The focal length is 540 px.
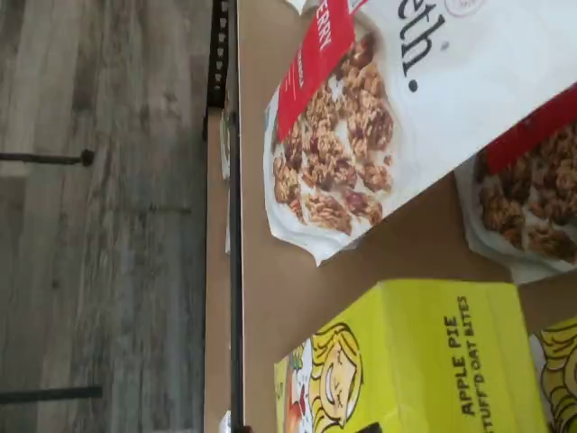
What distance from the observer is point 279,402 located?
278 millimetres

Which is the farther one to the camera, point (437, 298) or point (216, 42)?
point (216, 42)

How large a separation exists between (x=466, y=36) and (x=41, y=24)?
1302 millimetres

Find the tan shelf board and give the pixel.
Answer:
(271, 271)

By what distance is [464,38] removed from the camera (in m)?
0.19

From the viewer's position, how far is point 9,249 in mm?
1019

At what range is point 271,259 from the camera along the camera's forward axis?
0.33 m

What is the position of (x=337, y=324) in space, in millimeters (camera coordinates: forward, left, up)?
(203, -16, -37)

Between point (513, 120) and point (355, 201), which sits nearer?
point (513, 120)

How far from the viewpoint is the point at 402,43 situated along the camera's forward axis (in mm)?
214

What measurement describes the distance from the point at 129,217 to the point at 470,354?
1.00 meters

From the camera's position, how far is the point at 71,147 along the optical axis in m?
1.13

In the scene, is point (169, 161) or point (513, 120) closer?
point (513, 120)

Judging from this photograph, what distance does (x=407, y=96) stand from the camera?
8.28 inches

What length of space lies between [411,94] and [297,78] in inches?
3.94

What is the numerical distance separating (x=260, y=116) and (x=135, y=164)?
0.83 meters

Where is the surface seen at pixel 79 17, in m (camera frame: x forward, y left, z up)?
(1.278, 0.505, 0.487)

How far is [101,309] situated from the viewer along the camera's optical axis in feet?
3.29
